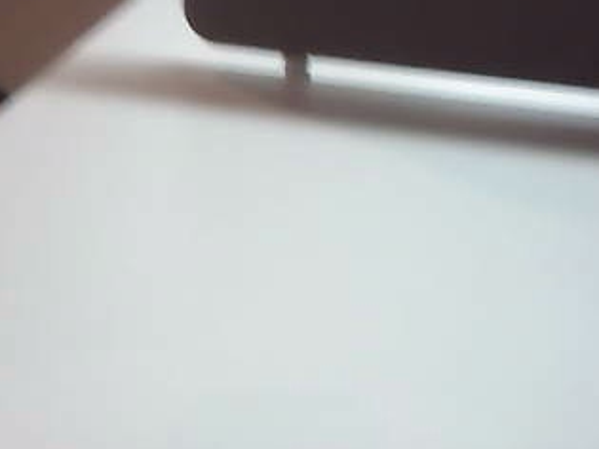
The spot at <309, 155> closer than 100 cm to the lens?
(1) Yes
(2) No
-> 1
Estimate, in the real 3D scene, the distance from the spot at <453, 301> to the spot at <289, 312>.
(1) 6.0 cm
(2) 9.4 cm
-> 2
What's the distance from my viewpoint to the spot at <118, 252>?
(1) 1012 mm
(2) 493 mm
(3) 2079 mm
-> 2
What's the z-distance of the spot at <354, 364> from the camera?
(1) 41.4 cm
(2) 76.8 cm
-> 1
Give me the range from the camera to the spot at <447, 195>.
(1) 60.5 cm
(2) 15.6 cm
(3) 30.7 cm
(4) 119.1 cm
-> 1
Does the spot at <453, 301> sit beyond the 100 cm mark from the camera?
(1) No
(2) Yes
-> 1
